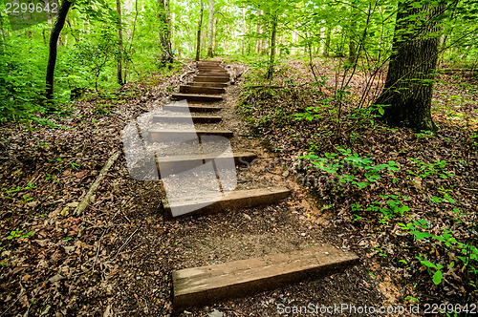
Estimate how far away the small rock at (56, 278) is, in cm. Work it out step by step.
Opposite edges: (49, 281), (64, 276)
True size ≈ 16.8 cm
Size in pixels = sqrt((64 - 49)^2 + (281 - 276)^2) = 16 px
Focal length ≈ 200 px
Depth = focal length * true size / size in pixels = 200 * 16.8 / 16 = 210.0 cm
